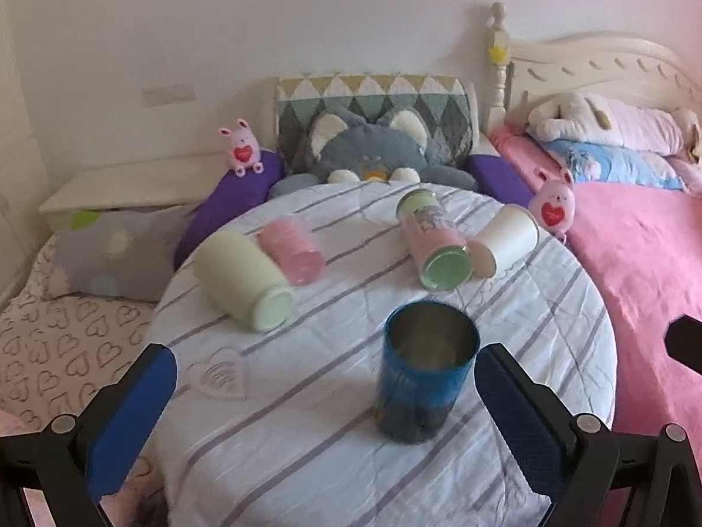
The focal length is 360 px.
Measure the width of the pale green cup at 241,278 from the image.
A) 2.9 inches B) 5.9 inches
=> A
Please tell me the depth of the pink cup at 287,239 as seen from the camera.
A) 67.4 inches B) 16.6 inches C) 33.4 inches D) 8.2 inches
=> B
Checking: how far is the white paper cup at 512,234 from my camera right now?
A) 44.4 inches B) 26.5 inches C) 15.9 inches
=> C
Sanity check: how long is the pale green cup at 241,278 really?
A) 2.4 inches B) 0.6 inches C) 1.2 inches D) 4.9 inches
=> D
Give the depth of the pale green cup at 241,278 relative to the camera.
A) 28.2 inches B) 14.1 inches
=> B
